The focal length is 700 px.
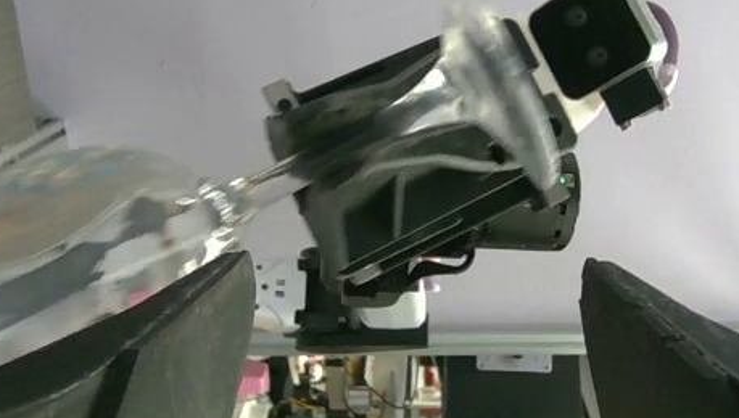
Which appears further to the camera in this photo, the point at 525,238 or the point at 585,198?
the point at 585,198

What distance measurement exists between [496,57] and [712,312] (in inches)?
31.81

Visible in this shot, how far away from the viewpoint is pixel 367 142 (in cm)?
18.3

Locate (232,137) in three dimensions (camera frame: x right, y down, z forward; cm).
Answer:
(-16.3, -8.7, 85.3)

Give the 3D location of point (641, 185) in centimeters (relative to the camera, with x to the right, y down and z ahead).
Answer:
(33.9, -2.9, 83.8)

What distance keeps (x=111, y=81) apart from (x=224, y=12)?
0.528ft

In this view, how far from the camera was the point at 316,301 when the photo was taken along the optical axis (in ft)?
2.028

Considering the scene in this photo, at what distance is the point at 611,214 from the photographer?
2.808 ft

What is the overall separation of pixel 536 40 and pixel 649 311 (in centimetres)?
20.2

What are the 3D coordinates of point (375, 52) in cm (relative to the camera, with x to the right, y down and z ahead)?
(0.9, -18.2, 80.1)

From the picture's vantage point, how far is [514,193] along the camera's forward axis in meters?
0.261

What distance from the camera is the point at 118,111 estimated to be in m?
0.851

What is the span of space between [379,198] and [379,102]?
0.148 ft

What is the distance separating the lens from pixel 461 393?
1082 mm

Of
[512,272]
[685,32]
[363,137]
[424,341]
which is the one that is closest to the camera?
[363,137]

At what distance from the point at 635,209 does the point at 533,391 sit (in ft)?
1.184

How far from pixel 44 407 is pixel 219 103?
31.17 inches

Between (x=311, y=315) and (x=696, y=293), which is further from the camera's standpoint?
(x=696, y=293)

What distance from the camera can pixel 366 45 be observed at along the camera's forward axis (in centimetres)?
79.7

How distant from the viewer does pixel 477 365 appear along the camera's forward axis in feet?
3.476

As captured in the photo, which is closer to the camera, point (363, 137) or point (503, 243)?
point (363, 137)

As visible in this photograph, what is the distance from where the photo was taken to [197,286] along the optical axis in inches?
4.84

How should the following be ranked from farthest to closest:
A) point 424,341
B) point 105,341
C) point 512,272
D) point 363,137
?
point 512,272 > point 424,341 > point 363,137 > point 105,341
